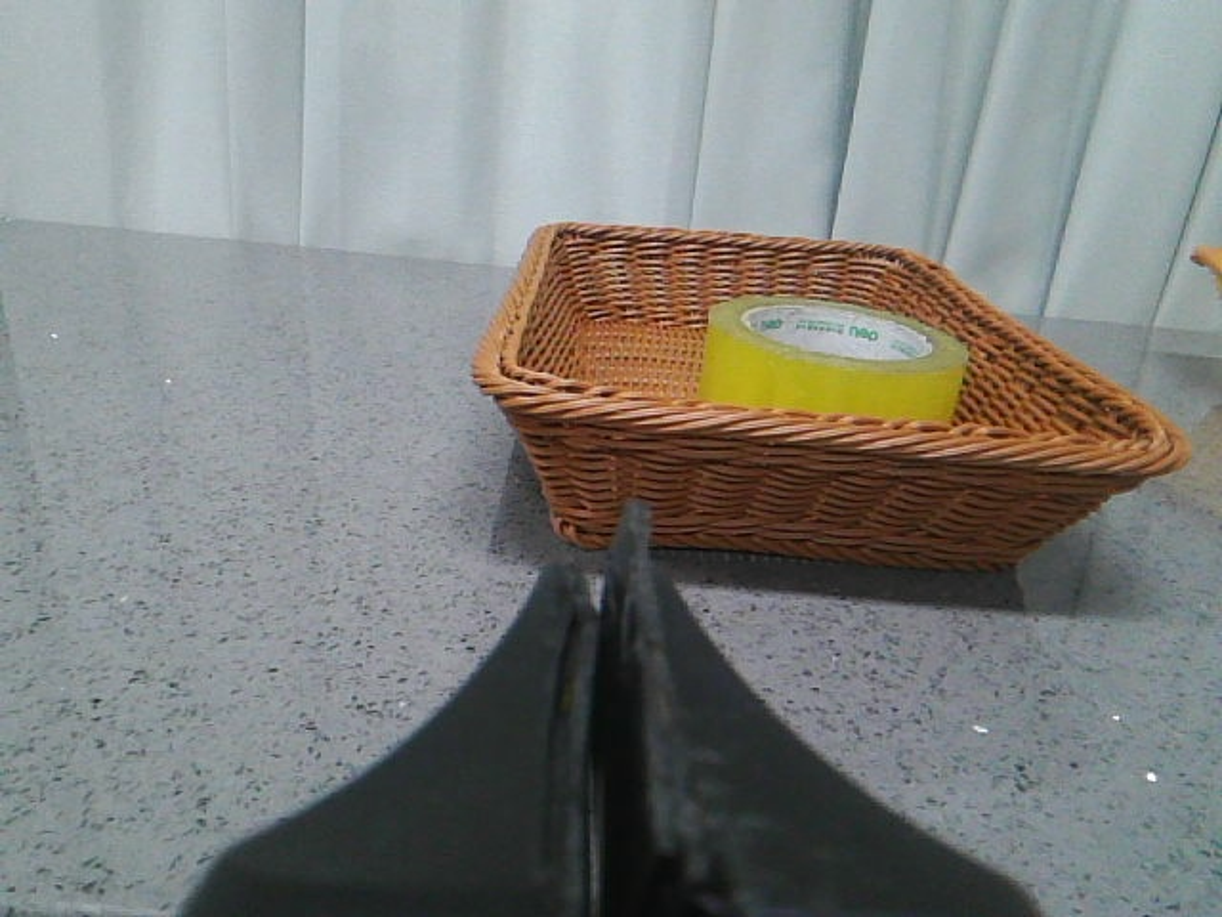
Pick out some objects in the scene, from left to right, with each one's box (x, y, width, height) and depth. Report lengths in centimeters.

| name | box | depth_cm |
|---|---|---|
| brown wicker basket | [474, 224, 716, 345] | 53.8 |
| yellow tape roll | [699, 296, 269, 124] | 37.0 |

